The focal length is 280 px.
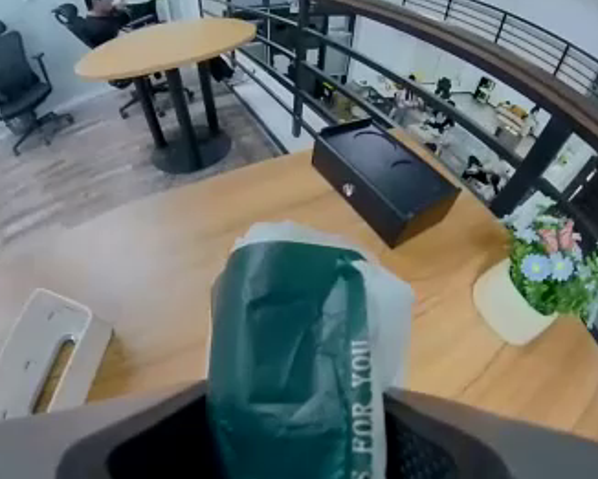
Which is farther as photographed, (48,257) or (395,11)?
(395,11)

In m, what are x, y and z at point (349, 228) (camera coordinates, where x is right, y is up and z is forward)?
(0.087, 0.019, 0.476)

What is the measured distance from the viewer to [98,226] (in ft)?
1.477

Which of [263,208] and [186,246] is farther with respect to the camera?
[263,208]

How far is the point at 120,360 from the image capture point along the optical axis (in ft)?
1.046

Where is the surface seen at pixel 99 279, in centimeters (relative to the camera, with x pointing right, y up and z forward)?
(-32.2, -6.3, 38.8)

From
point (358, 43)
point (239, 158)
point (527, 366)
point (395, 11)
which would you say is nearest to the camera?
point (527, 366)

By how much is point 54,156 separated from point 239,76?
1.850 m

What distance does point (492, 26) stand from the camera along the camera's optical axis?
4592 mm

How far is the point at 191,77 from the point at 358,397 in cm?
331.1

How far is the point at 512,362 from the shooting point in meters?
0.343

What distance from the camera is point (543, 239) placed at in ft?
0.952

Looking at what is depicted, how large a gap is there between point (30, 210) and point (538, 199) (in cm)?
254.7

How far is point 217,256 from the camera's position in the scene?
1.407 ft

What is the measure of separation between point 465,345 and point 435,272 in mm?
126

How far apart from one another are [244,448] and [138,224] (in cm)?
48.4

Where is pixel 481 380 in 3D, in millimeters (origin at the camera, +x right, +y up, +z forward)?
(261, -197, 328)

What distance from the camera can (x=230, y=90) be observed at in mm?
2467

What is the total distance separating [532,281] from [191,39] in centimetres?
166.1

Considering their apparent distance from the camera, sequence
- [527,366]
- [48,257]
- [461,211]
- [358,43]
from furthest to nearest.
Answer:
[358,43], [461,211], [48,257], [527,366]

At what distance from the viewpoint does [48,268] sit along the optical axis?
39.2 cm

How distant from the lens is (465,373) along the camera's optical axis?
0.335 metres

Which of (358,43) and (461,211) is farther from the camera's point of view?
(358,43)
